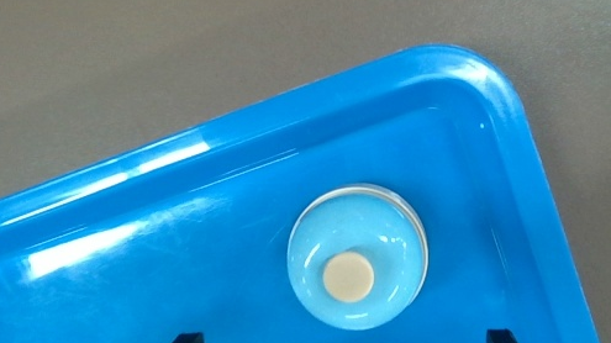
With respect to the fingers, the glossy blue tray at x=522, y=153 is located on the right.
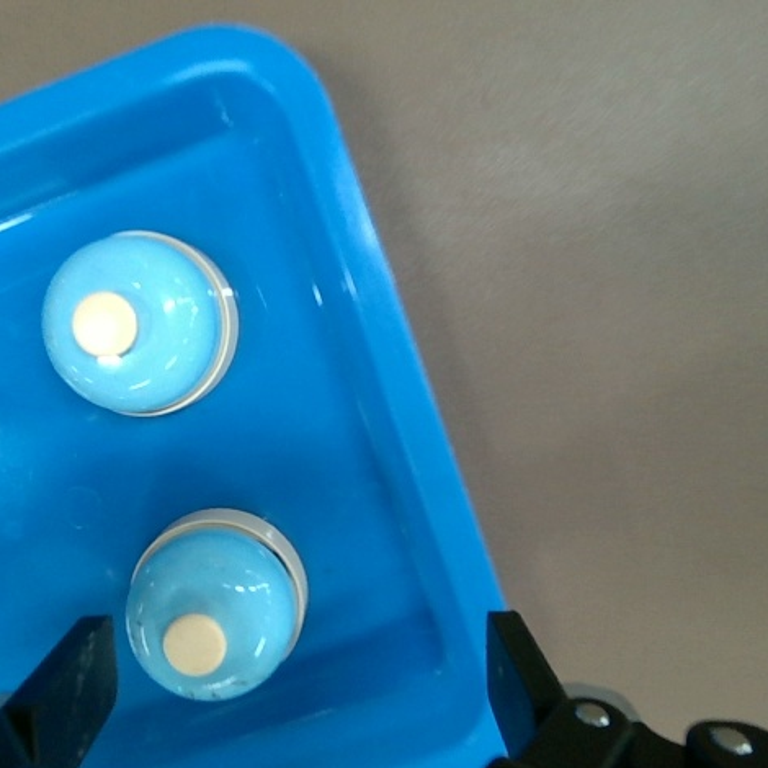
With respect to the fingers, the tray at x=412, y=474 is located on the right.
